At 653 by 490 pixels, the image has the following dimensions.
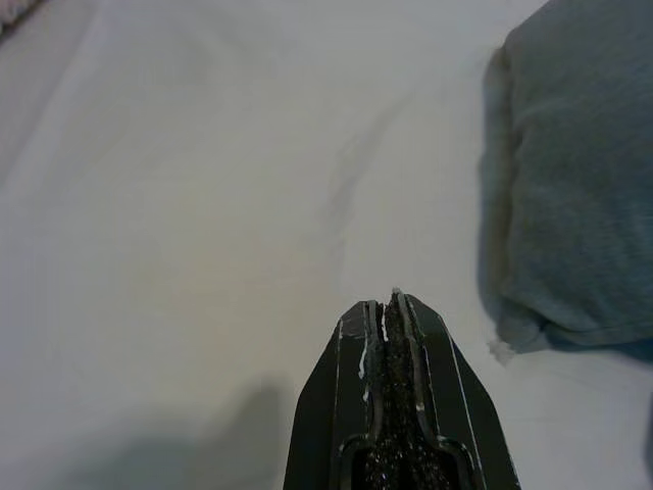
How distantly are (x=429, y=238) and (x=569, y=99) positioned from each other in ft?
0.430

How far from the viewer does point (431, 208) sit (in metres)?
0.322

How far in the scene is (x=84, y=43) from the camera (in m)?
0.449

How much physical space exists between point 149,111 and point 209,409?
280 mm

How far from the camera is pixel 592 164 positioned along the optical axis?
0.773ft

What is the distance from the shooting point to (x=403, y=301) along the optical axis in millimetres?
97

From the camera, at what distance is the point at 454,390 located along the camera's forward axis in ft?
0.235

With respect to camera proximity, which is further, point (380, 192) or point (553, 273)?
point (380, 192)

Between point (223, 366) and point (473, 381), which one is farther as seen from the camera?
point (223, 366)

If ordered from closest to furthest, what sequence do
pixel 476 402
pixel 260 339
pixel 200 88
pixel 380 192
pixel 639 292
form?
pixel 476 402, pixel 639 292, pixel 260 339, pixel 380 192, pixel 200 88

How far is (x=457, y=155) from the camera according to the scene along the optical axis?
0.360 meters

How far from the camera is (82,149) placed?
34.8cm

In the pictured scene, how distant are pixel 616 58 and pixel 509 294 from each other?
6.50 inches

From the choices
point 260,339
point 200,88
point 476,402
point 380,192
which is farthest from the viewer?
point 200,88

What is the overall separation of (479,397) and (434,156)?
0.312 metres

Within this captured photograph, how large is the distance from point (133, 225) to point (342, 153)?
0.175 meters

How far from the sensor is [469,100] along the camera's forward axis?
0.409m

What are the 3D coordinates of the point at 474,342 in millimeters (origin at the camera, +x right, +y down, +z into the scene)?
(90, 59, 260)

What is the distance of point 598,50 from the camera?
286mm

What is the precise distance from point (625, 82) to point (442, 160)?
138 millimetres

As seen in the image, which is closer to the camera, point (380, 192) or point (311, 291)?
point (311, 291)

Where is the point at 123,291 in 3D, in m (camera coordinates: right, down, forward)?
(-0.134, 0.028, 0.270)

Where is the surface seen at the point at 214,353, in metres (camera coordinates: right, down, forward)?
(-0.069, 0.063, 0.250)
